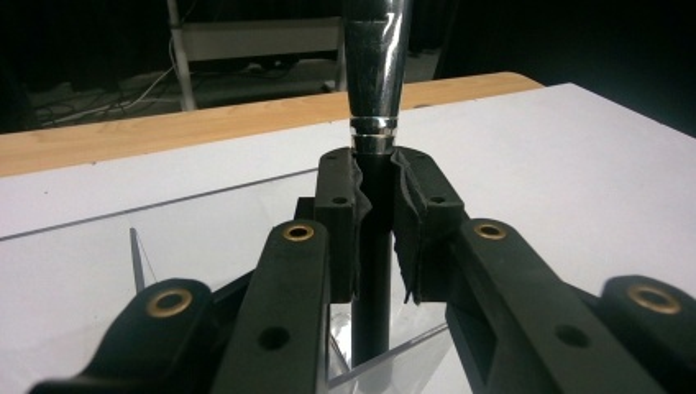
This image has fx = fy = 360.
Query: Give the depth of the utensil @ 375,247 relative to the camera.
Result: 9.6 cm
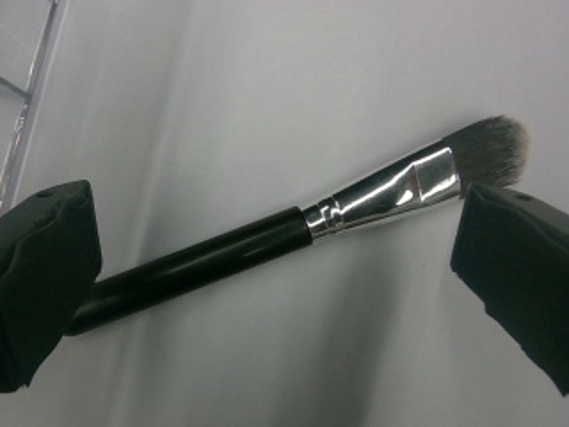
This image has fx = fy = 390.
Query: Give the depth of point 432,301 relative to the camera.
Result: 11.7 cm
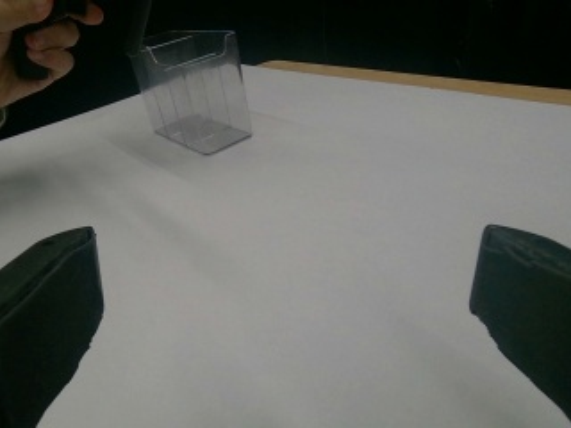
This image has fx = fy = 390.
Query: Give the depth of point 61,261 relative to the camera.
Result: 6.7 cm
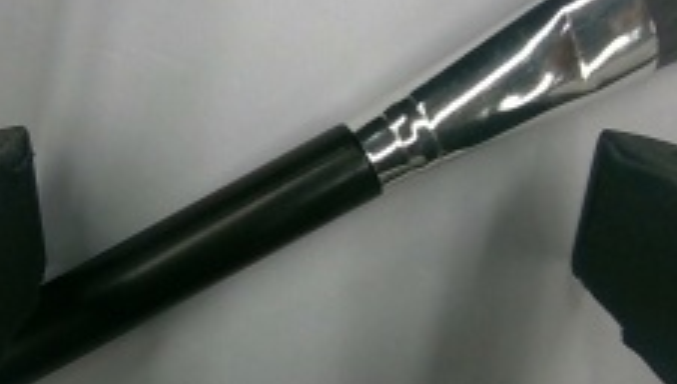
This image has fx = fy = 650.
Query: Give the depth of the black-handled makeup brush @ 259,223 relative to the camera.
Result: 9.1 cm
